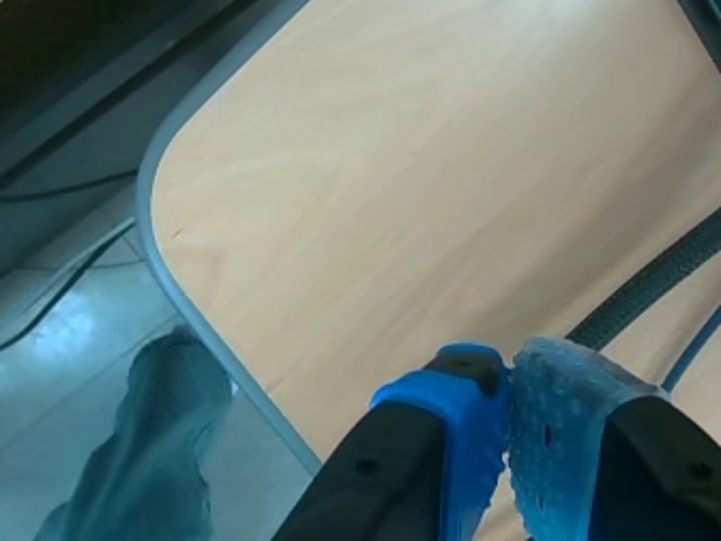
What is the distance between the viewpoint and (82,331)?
3.597 ft

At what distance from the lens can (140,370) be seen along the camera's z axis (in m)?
1.021

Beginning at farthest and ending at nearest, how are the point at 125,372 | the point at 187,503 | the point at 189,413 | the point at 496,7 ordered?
the point at 125,372, the point at 189,413, the point at 187,503, the point at 496,7

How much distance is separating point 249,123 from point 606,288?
165mm

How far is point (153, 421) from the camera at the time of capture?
2.948ft

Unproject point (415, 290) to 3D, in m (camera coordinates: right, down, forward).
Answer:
(0.024, 0.009, 0.360)

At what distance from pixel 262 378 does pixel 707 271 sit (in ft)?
0.656

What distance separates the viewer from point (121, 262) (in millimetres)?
1089

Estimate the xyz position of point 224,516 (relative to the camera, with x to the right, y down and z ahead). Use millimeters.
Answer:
(-176, 319, 1086)

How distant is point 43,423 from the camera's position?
1109 mm

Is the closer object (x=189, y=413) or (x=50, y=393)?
(x=189, y=413)

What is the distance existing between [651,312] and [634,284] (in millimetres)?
37

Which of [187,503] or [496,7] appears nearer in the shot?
[496,7]

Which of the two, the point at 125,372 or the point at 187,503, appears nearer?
the point at 187,503

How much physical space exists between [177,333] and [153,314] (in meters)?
0.047

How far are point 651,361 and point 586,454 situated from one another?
28.5cm

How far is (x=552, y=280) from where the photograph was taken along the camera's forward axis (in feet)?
1.184

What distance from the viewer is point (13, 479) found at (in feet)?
3.670

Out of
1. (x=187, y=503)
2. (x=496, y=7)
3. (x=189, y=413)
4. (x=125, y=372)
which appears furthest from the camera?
(x=125, y=372)

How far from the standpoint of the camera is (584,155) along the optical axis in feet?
1.165

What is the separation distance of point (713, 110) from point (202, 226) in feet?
0.722

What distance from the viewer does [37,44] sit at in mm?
508

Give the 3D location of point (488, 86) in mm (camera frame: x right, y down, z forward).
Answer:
(53, -75, 351)
